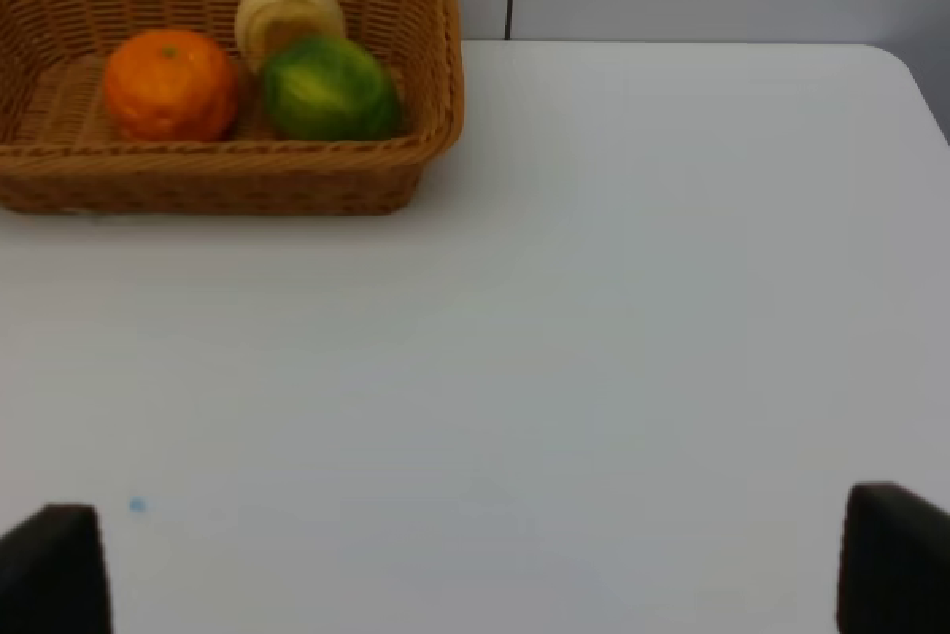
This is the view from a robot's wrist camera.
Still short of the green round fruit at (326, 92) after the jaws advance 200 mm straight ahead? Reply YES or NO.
YES.
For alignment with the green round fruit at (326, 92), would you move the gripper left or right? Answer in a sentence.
The answer is left.
